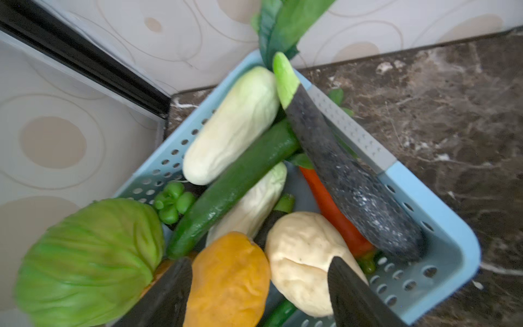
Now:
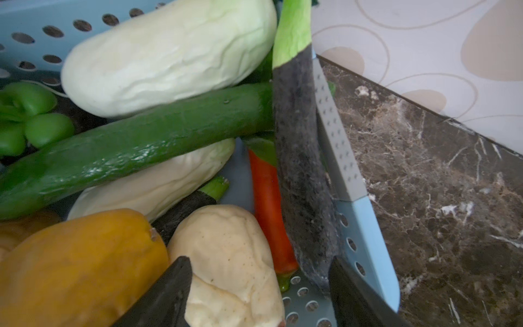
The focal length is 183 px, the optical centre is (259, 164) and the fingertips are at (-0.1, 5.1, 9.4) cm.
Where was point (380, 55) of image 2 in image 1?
[386, 30]
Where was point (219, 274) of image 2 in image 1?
[304, 255]
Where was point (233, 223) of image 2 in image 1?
[305, 220]
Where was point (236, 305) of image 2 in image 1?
[322, 274]
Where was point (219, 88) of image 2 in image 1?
[259, 137]
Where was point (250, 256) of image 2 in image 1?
[324, 239]
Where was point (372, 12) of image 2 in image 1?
[355, 11]
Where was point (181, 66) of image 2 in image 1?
[234, 137]
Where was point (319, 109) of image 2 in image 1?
[327, 116]
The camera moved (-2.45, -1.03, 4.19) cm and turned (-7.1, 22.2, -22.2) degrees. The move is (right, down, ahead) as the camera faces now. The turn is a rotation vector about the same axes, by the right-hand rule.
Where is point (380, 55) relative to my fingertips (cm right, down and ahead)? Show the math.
In image 1: (386, 30)
Lens distortion: small, but non-square pixels can throw off triangulation
Depth ≈ 19.4 cm
Right of the camera ≈ 12.9 cm
Down from the camera ≈ -10.8 cm
From the fingertips = (right, down, depth) - fingertips = (12.9, -10.8, 19.4) - (-0.1, 5.1, 9.4) = (13.0, -15.9, 10.0) cm
Would the fingertips close on that exact spot? no
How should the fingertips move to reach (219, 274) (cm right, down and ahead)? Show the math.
In image 1: (304, 255)
Lens distortion: small
Corrected for the turn = (304, 255) rotated by (7.1, -22.2, 22.2) degrees = (201, 226)
Disparity in y = 226 - 274 = -48 px
Pixels from centre = 226 - 164 = 62 px
Depth = (focal length * move down - pixels from centre * move ahead) / disparity = (183 * (-1.03) - 62 * 4.19) / (-48) = (-188.49 - 259.78) / (-48) = -448.27 / (-48) = 9.3 cm
Right of the camera ≈ -2.0 cm
Down from the camera ≈ 5.3 cm
From the fingertips = (right, down, depth) - fingertips = (-2.0, 5.3, 9.3) - (-0.1, 5.1, 9.4) = (-1.9, 0.2, -0.1) cm
Would the fingertips close on that exact spot? yes
